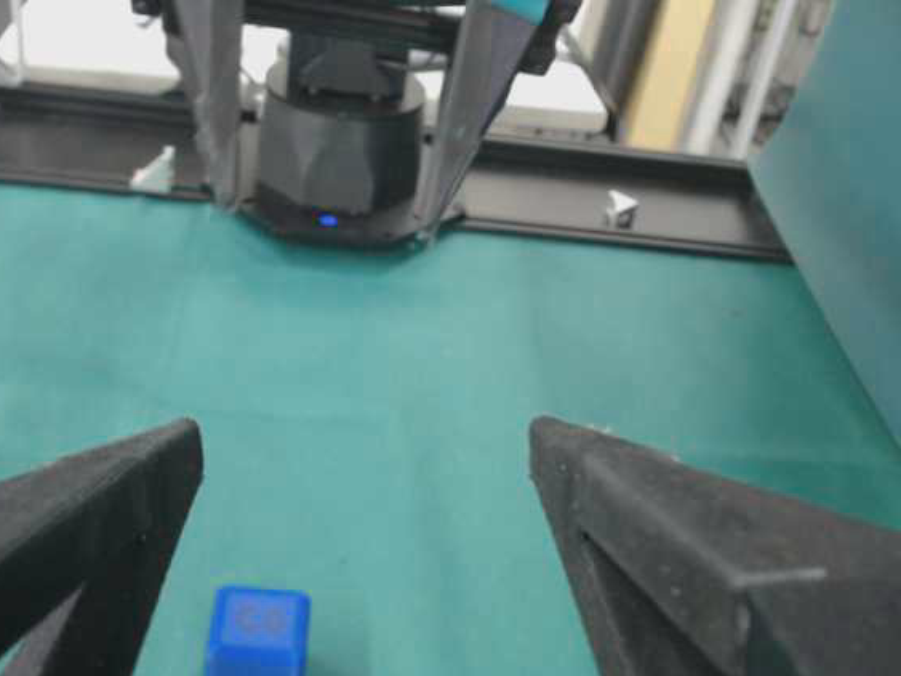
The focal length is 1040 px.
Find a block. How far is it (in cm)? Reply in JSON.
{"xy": [258, 649], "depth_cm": 40.1}
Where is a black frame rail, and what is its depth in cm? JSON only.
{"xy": [645, 199], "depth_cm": 84.2}
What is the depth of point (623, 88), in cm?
195.0
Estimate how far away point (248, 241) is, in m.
0.724
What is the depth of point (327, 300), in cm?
67.8
